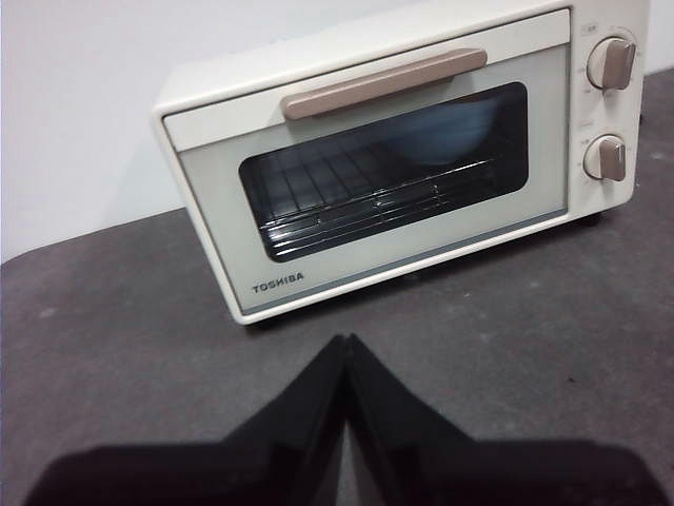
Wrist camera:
[INFO] the beige bar handle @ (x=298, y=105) forward separation from the jaw tips along the approach axis (centimeters): 21.3
[INFO] lateral and vertical fingertip move to the beige bar handle (centimeters; use signs: + is left and down): [3.1, -5.2]
